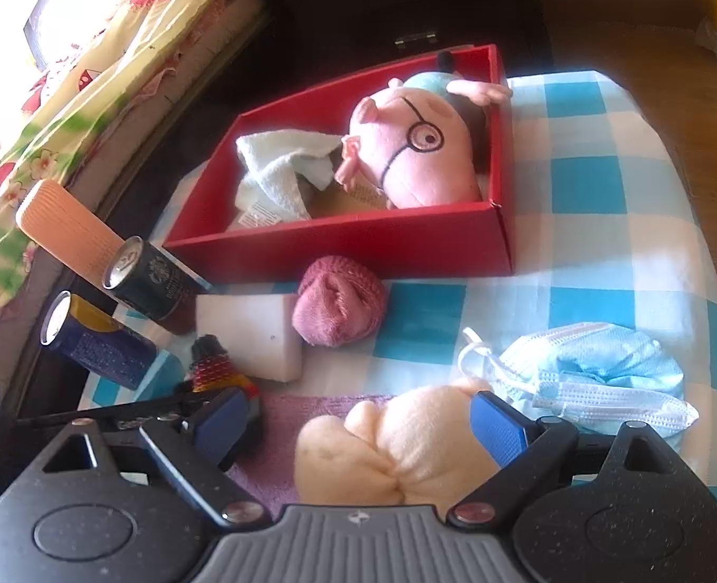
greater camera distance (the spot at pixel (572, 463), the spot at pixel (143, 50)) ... The spot at pixel (143, 50).
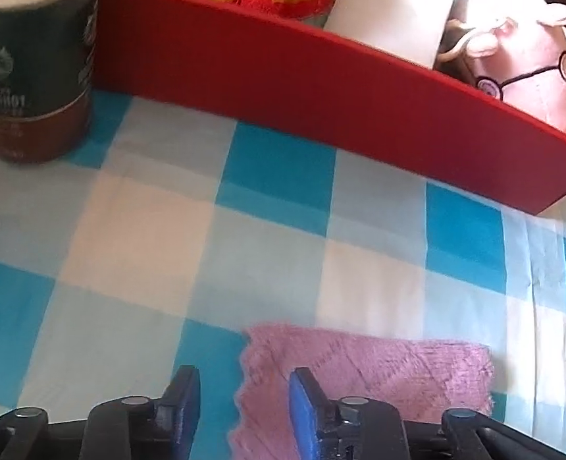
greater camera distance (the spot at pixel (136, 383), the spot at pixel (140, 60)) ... The spot at pixel (140, 60).
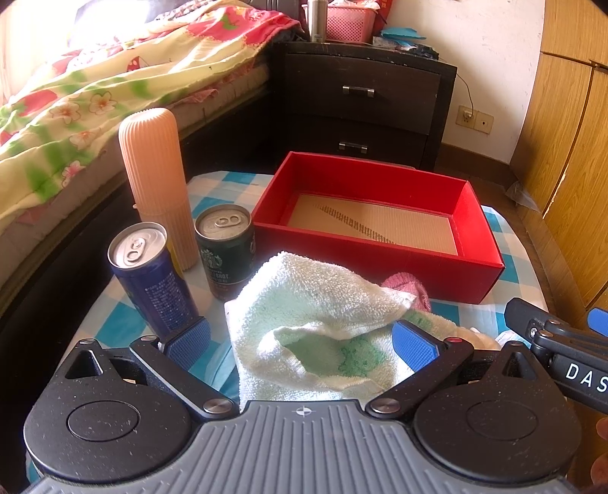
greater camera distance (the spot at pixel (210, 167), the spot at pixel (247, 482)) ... The spot at pixel (210, 167).
